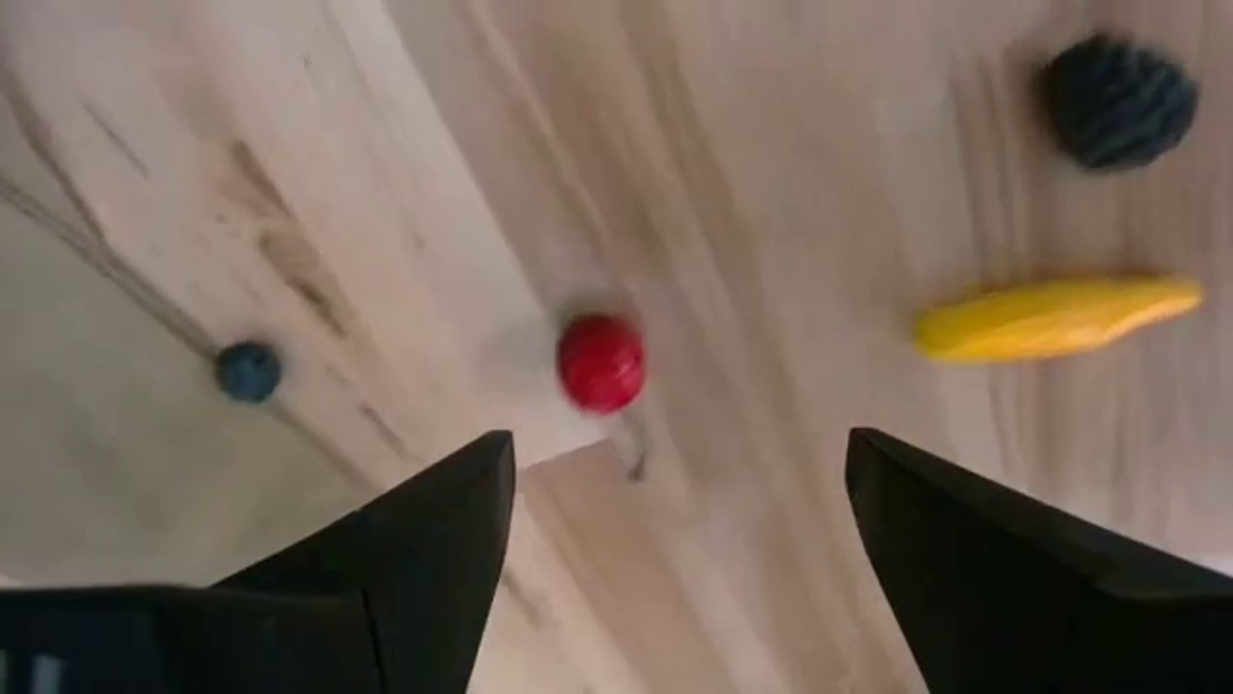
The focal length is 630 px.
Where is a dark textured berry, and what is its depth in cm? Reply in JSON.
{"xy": [1118, 99], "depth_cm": 12.3}
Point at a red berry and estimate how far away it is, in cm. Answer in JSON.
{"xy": [602, 361], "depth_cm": 14.7}
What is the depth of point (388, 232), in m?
0.150
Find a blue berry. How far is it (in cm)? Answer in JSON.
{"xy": [247, 371], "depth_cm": 15.5}
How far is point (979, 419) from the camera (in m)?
0.171
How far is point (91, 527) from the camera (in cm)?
19.0
